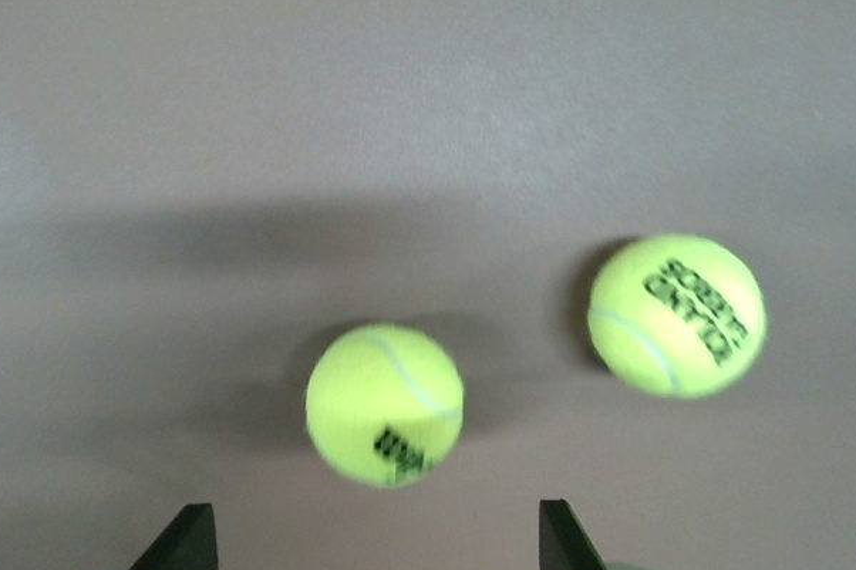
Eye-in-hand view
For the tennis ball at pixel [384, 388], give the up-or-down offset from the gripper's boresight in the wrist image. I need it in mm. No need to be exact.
up 25 millimetres
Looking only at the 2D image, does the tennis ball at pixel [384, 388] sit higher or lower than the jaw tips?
higher
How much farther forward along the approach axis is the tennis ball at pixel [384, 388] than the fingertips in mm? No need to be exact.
51 millimetres
